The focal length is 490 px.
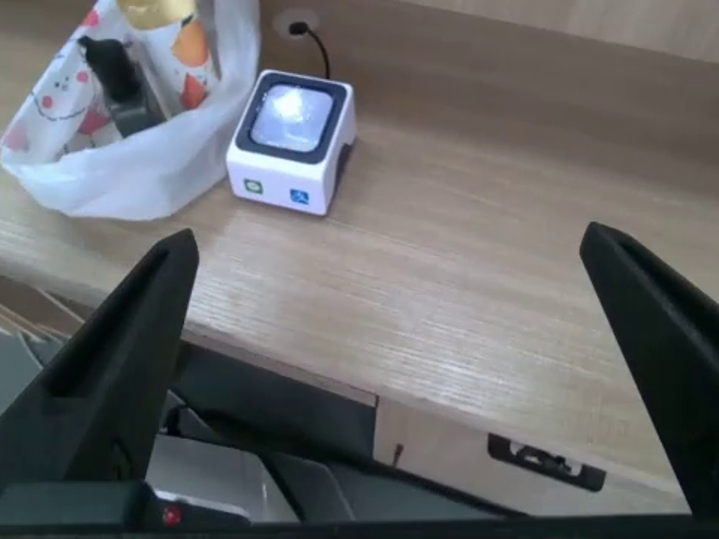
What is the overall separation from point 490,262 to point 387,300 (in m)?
0.11

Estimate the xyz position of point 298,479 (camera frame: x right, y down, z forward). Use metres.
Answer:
(-0.131, 0.452, 1.037)

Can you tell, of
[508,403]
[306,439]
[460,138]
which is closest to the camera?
[508,403]

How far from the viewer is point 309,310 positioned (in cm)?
44.0

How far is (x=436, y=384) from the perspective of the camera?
0.41m

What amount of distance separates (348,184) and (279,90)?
4.55 inches

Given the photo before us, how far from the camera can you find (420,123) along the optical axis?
548 mm

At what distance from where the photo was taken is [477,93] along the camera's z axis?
0.57 metres

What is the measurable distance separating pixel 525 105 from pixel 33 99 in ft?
1.68

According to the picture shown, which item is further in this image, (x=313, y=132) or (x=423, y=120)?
(x=423, y=120)

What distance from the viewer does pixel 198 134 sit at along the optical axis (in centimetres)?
44.9

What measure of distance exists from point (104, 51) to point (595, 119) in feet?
1.67

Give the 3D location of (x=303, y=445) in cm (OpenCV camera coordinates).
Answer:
(-12.2, 38.0, 104.5)

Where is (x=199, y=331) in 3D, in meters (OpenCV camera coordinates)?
(-0.146, 0.057, 0.440)

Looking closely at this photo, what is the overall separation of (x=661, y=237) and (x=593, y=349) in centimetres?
14.7

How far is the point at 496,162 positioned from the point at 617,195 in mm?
129

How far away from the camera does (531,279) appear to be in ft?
1.51

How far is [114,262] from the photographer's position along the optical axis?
0.45 metres

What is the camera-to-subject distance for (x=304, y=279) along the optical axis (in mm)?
454

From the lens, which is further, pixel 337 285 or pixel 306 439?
pixel 306 439

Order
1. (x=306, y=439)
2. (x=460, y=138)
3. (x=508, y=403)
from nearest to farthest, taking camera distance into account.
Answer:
(x=508, y=403) < (x=460, y=138) < (x=306, y=439)

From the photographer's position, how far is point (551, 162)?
1.733ft

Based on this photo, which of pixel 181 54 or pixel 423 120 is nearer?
pixel 181 54
